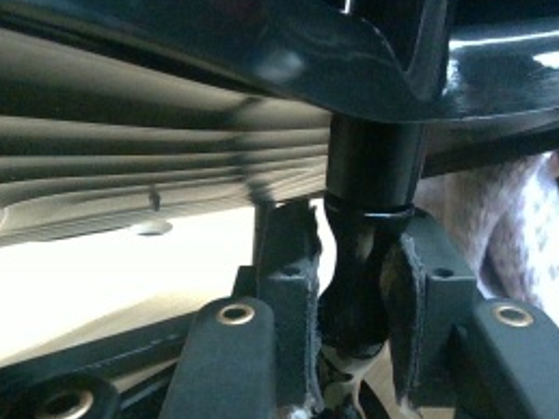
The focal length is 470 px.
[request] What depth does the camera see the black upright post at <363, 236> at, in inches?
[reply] 3.6 inches
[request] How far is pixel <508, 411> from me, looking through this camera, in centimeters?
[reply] 5.8 centimeters
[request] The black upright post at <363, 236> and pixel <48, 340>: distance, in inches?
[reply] 12.2 inches
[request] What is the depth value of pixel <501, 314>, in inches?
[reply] 2.9 inches
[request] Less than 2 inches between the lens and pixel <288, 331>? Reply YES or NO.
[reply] NO
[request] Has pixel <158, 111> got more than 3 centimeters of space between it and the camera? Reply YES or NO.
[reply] YES
